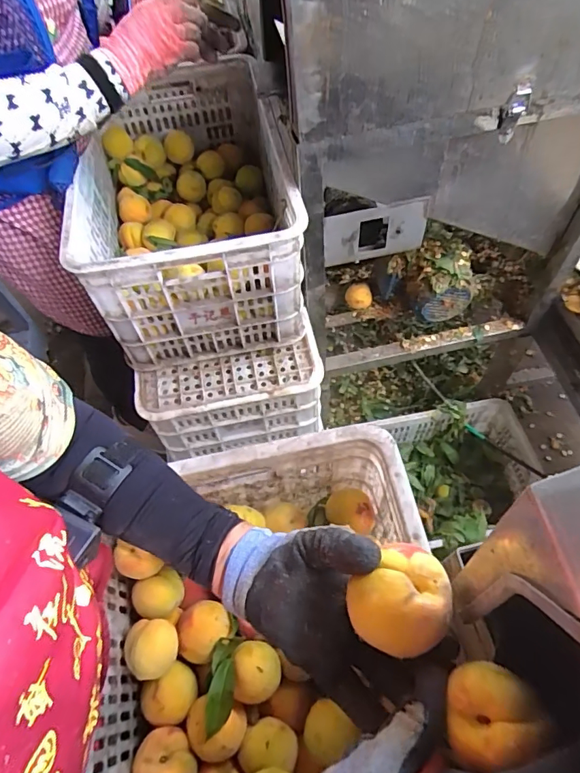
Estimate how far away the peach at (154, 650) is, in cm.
53.6
